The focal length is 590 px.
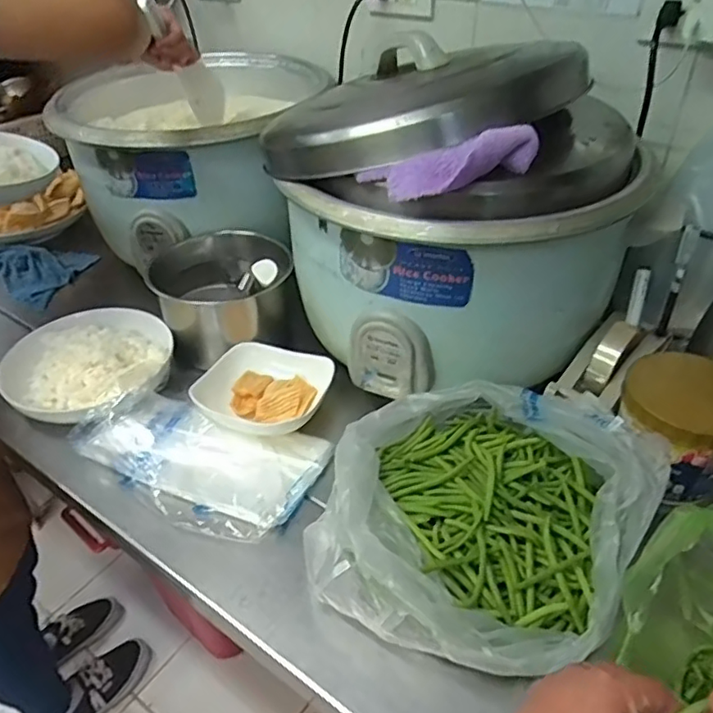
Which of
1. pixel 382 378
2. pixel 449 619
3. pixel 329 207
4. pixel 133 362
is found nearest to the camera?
pixel 449 619

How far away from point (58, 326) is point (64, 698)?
0.74 m

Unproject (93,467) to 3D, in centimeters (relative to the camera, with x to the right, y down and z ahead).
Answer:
(-29.7, 12.6, 66.7)

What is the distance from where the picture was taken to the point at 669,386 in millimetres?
564

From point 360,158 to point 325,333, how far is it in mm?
226

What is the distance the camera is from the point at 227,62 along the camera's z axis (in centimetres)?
107.2

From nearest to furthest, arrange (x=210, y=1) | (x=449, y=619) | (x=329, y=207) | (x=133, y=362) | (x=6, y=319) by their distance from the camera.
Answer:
(x=449, y=619) → (x=329, y=207) → (x=133, y=362) → (x=6, y=319) → (x=210, y=1)

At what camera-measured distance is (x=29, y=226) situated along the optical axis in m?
1.04

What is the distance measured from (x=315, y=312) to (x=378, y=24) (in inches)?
21.26

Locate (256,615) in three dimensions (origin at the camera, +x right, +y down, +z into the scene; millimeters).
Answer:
(-89, 232, 527)

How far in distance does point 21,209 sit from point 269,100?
1.575ft

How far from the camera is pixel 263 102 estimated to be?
1.05 meters

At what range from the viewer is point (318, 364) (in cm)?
74.8

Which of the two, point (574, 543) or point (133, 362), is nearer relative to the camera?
point (574, 543)

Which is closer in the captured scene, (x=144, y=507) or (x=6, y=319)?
(x=144, y=507)

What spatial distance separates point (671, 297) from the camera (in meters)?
0.69

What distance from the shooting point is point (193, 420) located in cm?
69.1

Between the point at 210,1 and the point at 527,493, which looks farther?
the point at 210,1

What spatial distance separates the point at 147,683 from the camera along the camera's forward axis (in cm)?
123.5

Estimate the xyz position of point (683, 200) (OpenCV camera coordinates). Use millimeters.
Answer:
(400, -191, 722)

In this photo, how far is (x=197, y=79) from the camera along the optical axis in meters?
0.89

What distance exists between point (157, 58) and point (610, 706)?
910 mm

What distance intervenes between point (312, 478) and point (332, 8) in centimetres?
83.4
